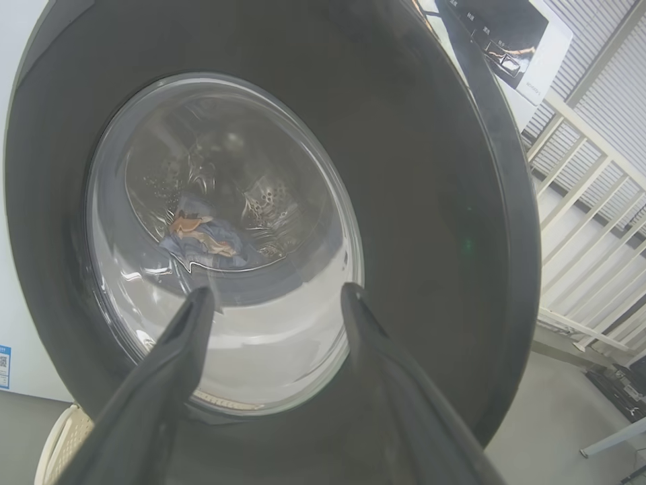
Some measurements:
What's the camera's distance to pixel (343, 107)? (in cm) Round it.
Maybe 18 cm.
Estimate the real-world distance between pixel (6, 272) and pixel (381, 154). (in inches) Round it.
Roughly 18 in.
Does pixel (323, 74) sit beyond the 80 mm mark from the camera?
Yes.
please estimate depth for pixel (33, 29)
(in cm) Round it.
22 cm or so.
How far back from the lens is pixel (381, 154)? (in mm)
Close to 182 mm.
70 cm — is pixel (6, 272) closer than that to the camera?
Yes.
